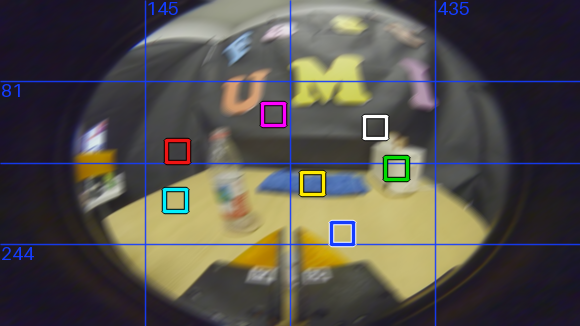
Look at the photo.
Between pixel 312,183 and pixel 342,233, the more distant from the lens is pixel 312,183.
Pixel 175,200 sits 42.4 cm from the camera.
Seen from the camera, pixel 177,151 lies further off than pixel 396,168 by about 43.9 cm.
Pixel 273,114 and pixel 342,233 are 71.2 cm apart.
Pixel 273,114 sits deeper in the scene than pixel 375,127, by 17.1 cm.
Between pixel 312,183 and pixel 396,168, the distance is 29.4 cm.
